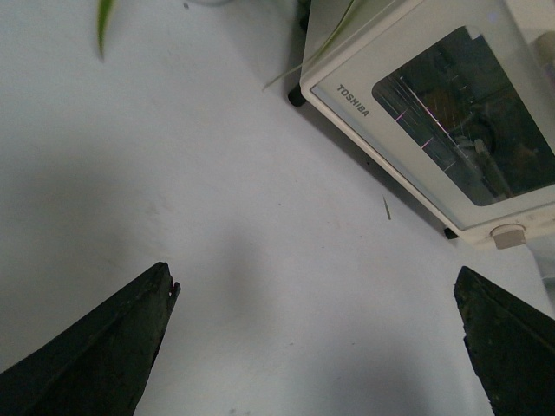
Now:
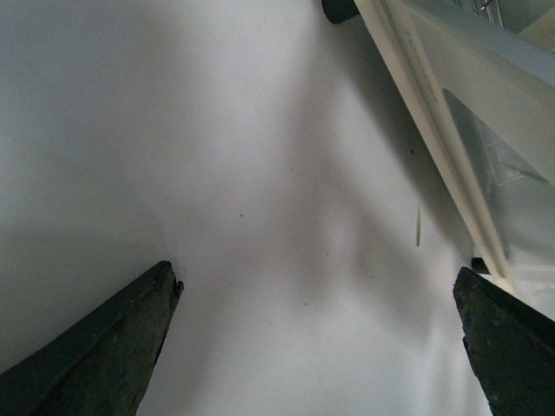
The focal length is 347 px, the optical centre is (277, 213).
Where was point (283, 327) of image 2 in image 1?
[311, 257]
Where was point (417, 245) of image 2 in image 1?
[389, 219]
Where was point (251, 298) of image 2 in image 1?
[291, 241]
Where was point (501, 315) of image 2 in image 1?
on the gripper
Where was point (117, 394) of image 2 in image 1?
on the gripper
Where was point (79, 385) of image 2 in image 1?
on the gripper
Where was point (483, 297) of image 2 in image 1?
on the gripper
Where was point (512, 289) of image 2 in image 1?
[474, 234]
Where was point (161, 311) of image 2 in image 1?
on the gripper
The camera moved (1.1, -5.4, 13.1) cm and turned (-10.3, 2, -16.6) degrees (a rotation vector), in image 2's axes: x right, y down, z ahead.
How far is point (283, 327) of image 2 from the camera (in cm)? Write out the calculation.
Same point in image 1: (311, 257)
Lens distortion: small
Corrected for the turn = (311, 257) rotated by (10.3, -2, 16.6) degrees = (294, 201)
Parallax in y = 201 - 327 = -126 px
Pixels from centre = 201 - 213 = -12 px
Depth = (focal length · move down - pixels from centre · move ahead) / parallax = (347 · (-5.4) - (-12) · 13.1) / (-126) = (-1873.8 - (-157.2)) / (-126) = -1716.6 / (-126) = 13.6 cm
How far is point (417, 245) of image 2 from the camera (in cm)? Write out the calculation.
Same point in image 1: (389, 219)
Lens distortion: small
Corrected for the turn = (389, 219) rotated by (10.3, -2, 16.6) degrees = (379, 187)
Parallax in y = 187 - 245 = -58 px
Pixels from centre = 187 - 213 = -26 px
Depth = (focal length · move down - pixels from centre · move ahead) / parallax = (347 · (-5.4) - (-26) · 13.1) / (-58) = (-1873.8 - (-340.6)) / (-58) = -1533.2 / (-58) = 26.4 cm
